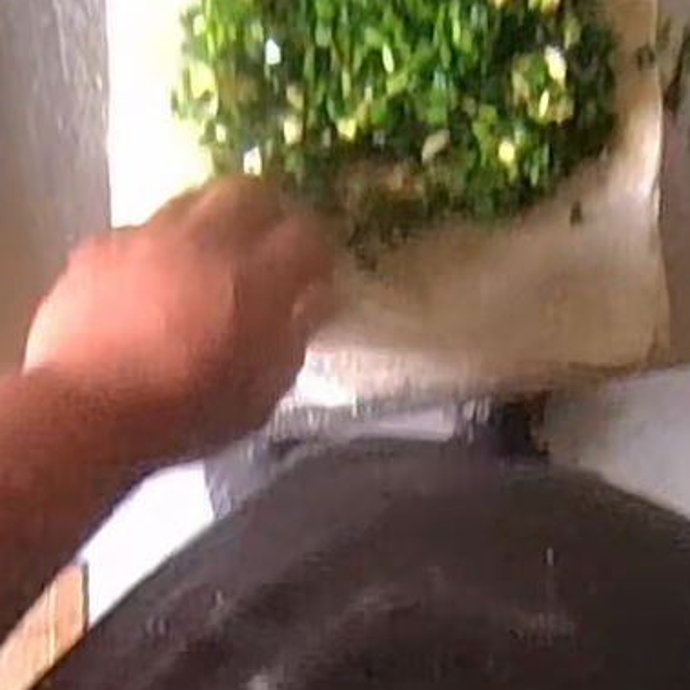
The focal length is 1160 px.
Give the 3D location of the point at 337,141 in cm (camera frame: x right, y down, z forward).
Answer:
(-0.3, -8.6, 48.5)

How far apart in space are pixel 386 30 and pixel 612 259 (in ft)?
0.479

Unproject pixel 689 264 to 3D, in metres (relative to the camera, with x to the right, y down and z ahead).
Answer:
(0.168, -0.039, 0.555)

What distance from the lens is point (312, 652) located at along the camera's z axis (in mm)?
282

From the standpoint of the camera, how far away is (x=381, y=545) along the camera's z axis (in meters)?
0.322

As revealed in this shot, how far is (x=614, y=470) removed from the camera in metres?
1.437

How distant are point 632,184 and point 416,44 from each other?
0.119 m

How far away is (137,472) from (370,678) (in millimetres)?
170

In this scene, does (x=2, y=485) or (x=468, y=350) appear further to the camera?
(x=468, y=350)

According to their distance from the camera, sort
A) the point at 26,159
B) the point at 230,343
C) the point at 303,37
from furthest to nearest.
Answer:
the point at 26,159 > the point at 303,37 > the point at 230,343

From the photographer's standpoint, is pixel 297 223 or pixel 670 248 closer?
pixel 297 223

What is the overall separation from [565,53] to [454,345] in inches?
5.49

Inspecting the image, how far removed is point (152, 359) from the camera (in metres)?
0.413

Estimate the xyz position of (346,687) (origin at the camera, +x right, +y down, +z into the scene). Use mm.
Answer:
(1, 79, 273)

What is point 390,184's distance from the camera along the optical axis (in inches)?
19.79

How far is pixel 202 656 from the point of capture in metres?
0.290

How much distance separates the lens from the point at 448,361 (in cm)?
53.1

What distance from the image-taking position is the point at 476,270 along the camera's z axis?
519 mm

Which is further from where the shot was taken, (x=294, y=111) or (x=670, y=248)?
(x=670, y=248)

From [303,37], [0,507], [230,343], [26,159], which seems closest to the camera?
[0,507]

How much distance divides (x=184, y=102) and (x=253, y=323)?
113 millimetres

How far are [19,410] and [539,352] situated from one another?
24.4cm

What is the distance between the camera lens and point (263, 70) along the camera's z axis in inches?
18.69
